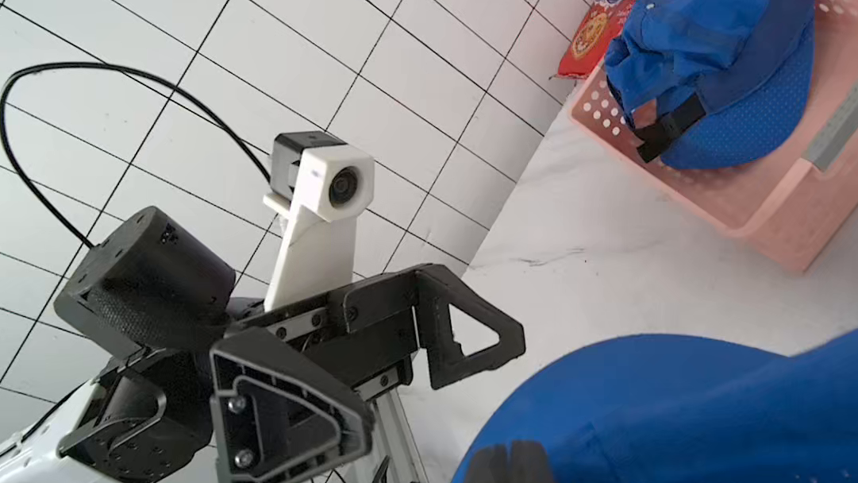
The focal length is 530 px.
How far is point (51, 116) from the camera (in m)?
0.586
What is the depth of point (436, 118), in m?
0.764
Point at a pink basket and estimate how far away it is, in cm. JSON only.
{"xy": [774, 206], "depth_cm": 34.1}
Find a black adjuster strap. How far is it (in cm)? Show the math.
Pixel: (679, 121)
Endpoints: (642, 141), (706, 111)
Size in pixels = √((706 - 642)² + (141 - 111)²) = 71 px
Physical size ≈ 6.7 cm
Depth = focal length × physical size / size in pixels = 530 × 6.7 / 71 = 50.0 cm
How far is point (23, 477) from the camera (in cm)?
32.2
